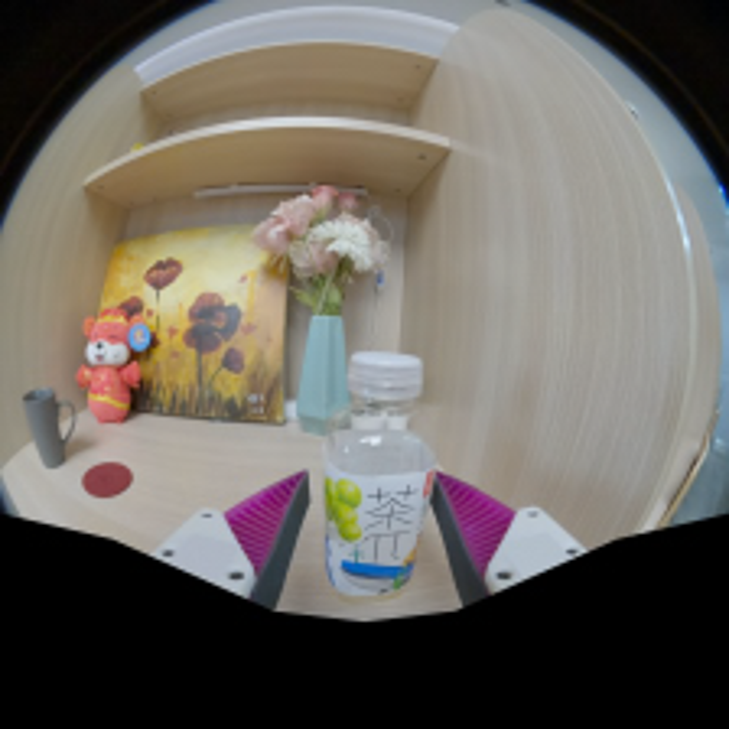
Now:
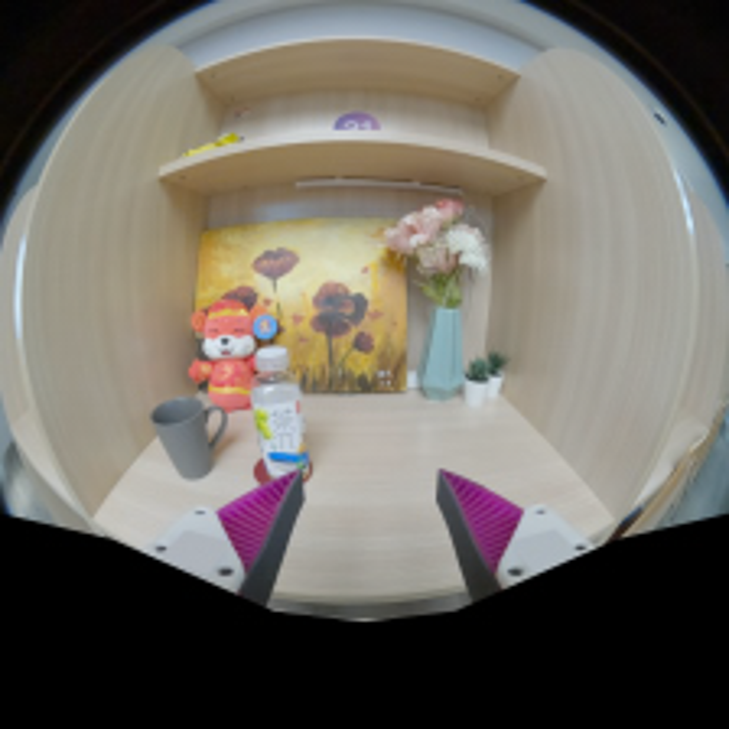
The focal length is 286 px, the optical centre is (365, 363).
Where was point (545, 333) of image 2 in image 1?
[451, 339]
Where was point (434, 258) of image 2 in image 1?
[307, 255]
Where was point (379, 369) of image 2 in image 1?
[250, 392]
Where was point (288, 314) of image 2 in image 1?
[165, 326]
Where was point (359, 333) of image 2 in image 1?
[229, 349]
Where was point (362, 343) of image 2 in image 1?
[232, 361]
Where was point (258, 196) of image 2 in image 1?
[166, 209]
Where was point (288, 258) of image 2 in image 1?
[173, 268]
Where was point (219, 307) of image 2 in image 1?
[105, 314]
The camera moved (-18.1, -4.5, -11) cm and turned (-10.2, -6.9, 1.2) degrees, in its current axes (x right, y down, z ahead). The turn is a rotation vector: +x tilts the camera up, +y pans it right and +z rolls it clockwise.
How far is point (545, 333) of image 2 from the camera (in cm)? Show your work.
Same point in image 1: (451, 339)
Lens distortion: too large to triangulate
Estimated depth ~ 46.4 cm
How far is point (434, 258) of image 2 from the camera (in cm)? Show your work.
Same point in image 1: (307, 255)
Lens distortion: too large to triangulate
Estimated depth ~ 51.5 cm
